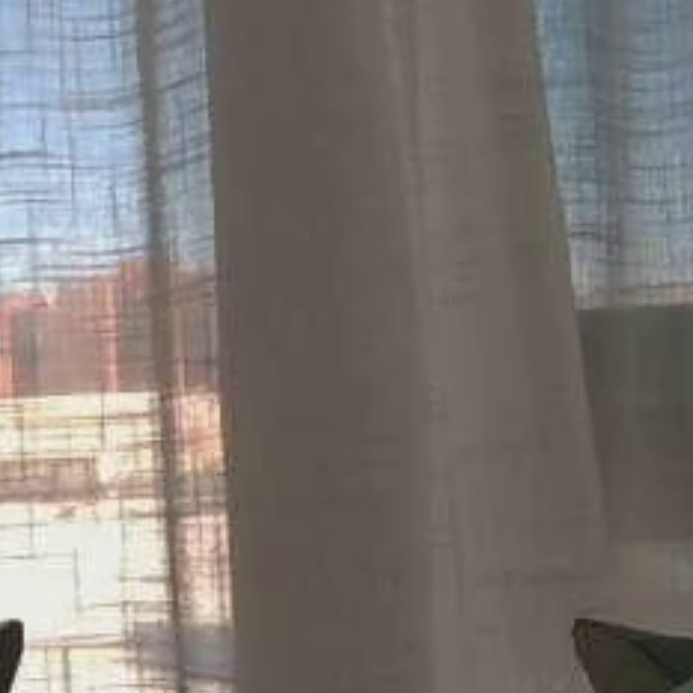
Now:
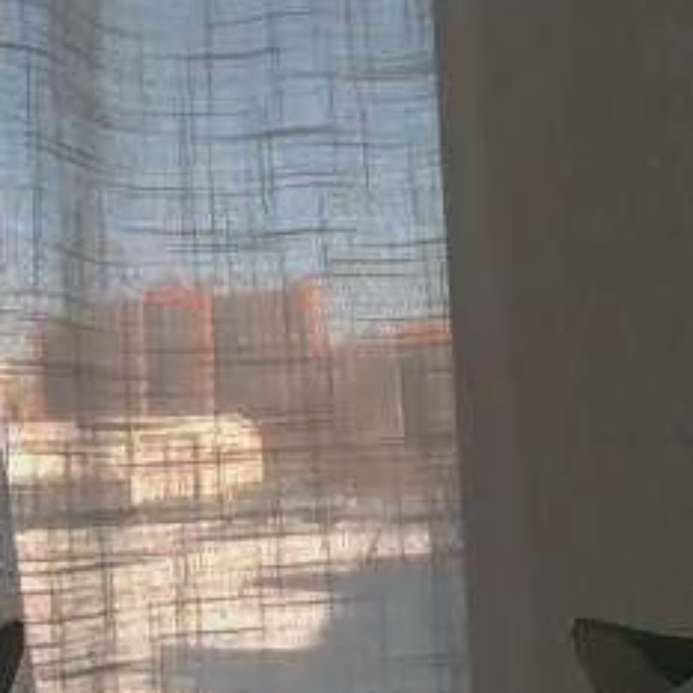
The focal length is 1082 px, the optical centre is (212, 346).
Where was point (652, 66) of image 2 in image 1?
[310, 103]
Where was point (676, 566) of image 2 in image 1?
[314, 529]
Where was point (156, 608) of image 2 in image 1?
out of view
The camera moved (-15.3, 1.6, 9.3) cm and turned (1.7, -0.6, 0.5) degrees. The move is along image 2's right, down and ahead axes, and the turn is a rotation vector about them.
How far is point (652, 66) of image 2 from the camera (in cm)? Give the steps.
In image 1: (310, 103)
Lens distortion: small
Without the rotation = (310, 103) rotated by (-1.7, 0.6, -0.5) degrees = (319, 135)
Shift in x = 319 − 652 = -333 px
Pixels from centre = 319 − 212 = 107 px
Depth = (focal length × move right − pixels from centre × move ahead) ÷ shift = (1082 × (-15.3) − 107 × 9.3) ÷ (-333) = (-16554.6 − 995.1) ÷ (-333) = -17549.7 ÷ (-333) = 52.7 cm
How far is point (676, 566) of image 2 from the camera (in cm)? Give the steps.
In image 1: (314, 529)
Lens distortion: small
Without the rotation = (314, 529) rotated by (-1.7, 0.6, -0.5) degrees = (328, 561)
Shift in x = 328 − 676 = -348 px
Pixels from centre = 328 − 212 = 116 px
Depth = (focal length × move right − pixels from centre × move ahead) ÷ shift = (1082 × (-15.3) − 116 × 9.3) ÷ (-348) = (-16554.6 − 1078.8) ÷ (-348) = -17633.4 ÷ (-348) = 50.7 cm
